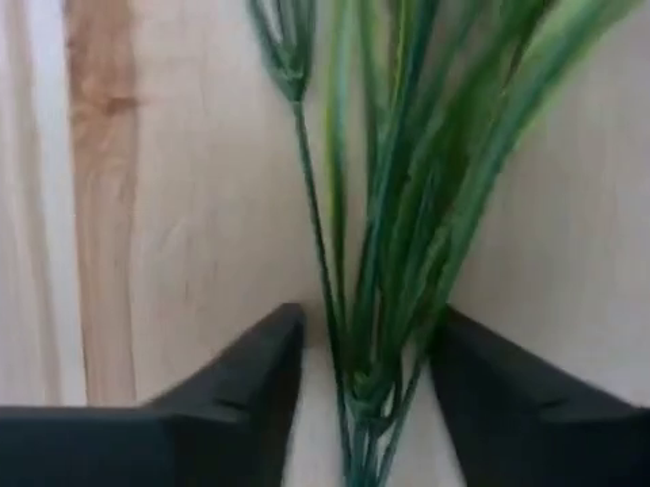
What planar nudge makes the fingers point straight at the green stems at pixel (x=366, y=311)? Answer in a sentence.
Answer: You'd go 0.001 metres left and 0.005 metres up.
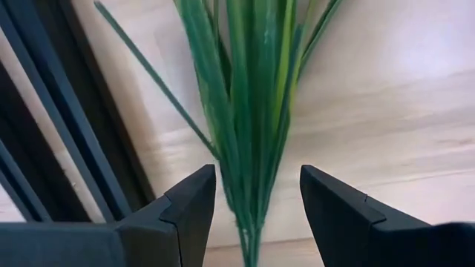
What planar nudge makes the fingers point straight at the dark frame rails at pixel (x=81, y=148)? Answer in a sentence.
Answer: You'd go 0.092 metres left and 0.007 metres up.
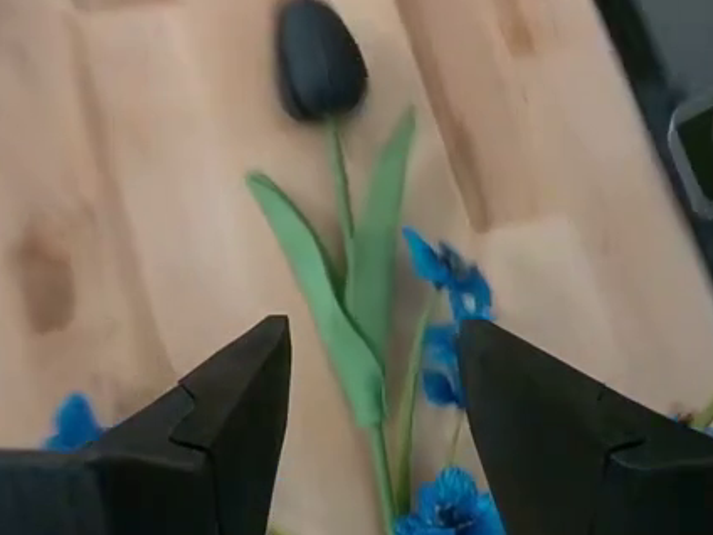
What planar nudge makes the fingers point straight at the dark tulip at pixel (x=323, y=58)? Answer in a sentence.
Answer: You'd go 0.013 metres left and 0.054 metres up.
